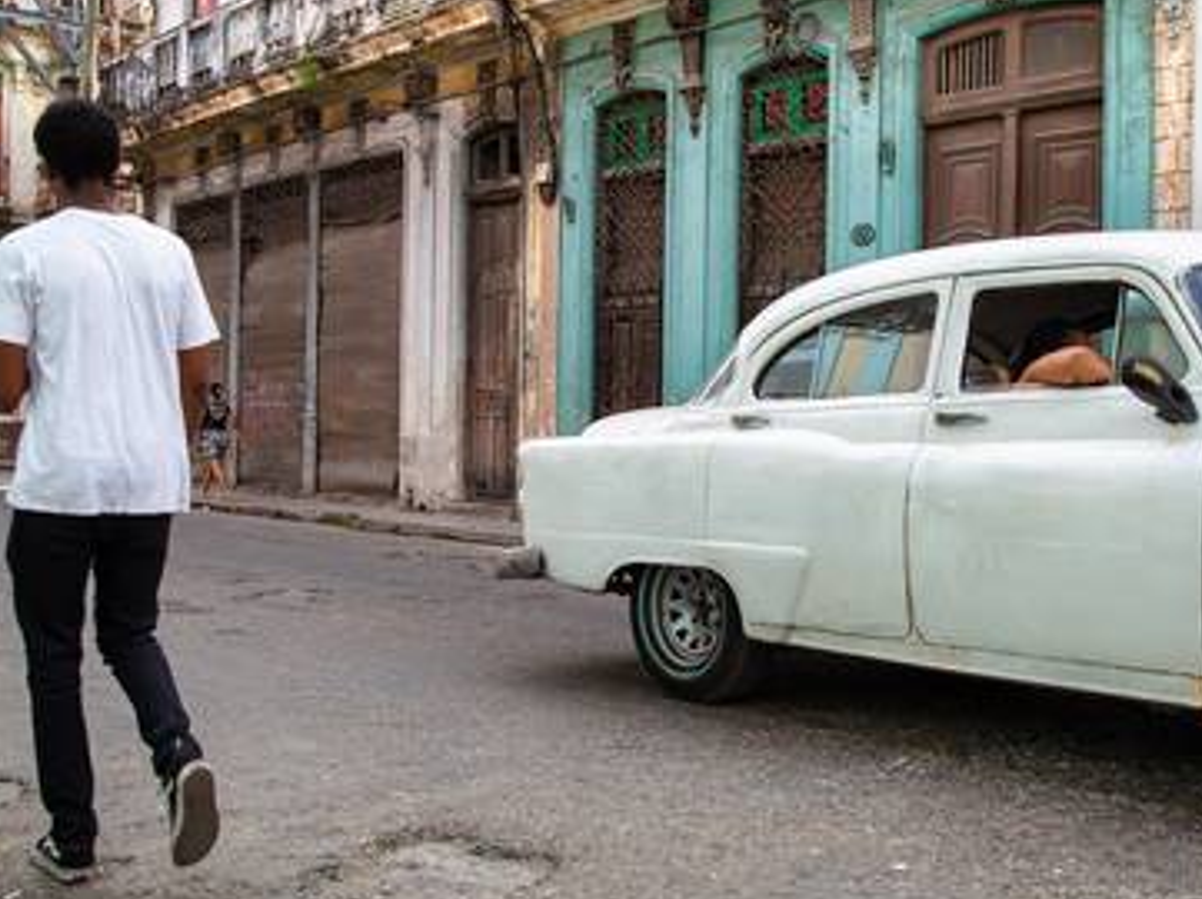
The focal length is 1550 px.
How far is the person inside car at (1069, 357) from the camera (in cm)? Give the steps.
Edges: (1014, 373), (1113, 373)
True span ≈ 31.3 cm
Span in the image = 1113 - 1014 = 99 px
Depth = focal length · true span / span in the image = 1550 · 31.3 / 99 = 490.1 cm
